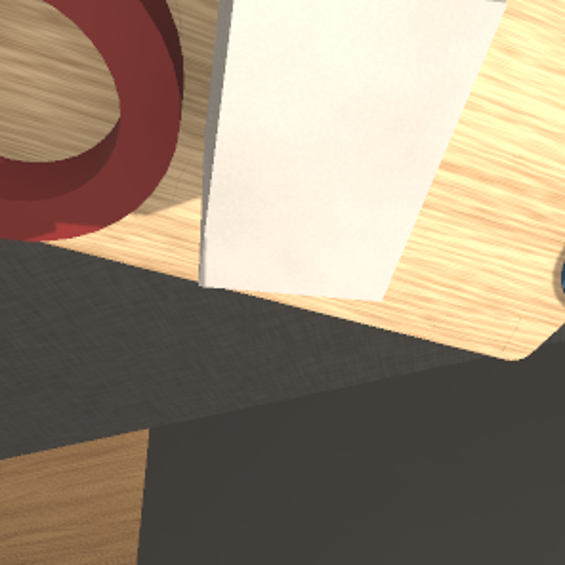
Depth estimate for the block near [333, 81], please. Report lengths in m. 0.140 metres
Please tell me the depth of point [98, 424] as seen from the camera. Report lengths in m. 0.368 metres
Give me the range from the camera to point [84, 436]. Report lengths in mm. 376 millimetres
